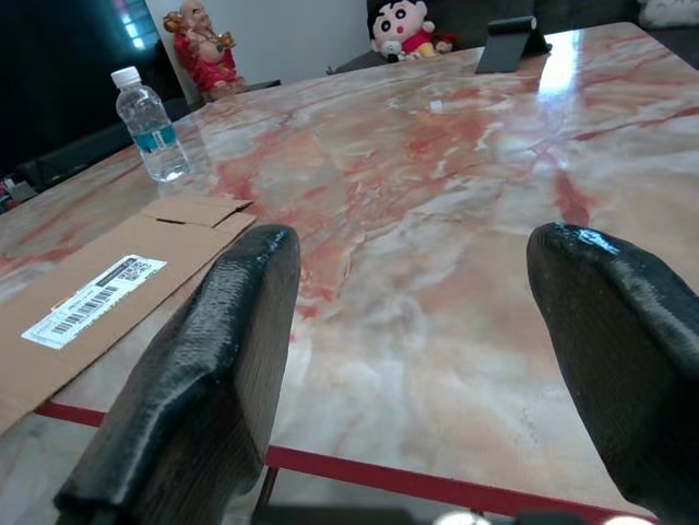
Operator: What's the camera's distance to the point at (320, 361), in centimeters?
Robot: ~23.5 cm
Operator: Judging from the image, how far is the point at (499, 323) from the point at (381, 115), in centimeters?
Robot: ~43.5 cm
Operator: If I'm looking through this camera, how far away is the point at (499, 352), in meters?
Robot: ~0.211 m
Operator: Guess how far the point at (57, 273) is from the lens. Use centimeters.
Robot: ~39.6 cm
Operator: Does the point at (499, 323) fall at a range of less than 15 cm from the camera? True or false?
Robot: False
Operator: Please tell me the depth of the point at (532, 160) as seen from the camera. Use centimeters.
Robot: ~37.9 cm
